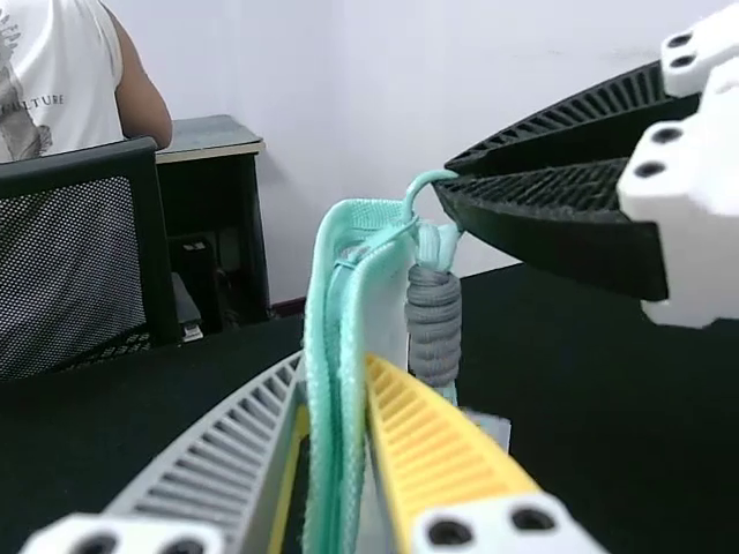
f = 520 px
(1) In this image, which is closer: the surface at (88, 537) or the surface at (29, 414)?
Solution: surface at (88, 537)
